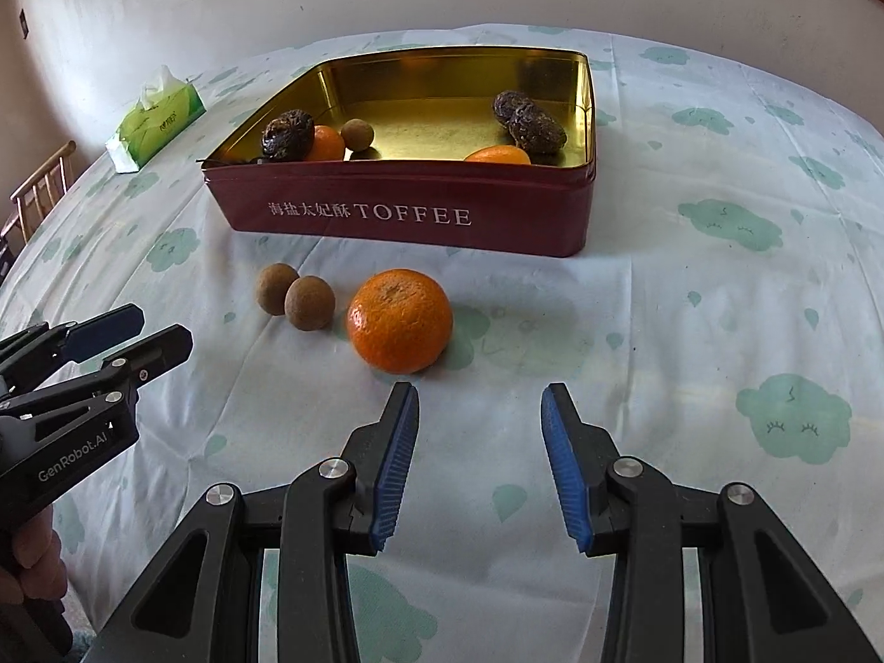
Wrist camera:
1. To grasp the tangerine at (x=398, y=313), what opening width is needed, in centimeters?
about 4.0 cm
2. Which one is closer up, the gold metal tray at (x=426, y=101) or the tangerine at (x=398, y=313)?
the tangerine
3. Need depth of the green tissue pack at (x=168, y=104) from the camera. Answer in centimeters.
about 34.2 cm
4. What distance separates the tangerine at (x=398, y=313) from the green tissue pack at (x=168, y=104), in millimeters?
about 493 mm
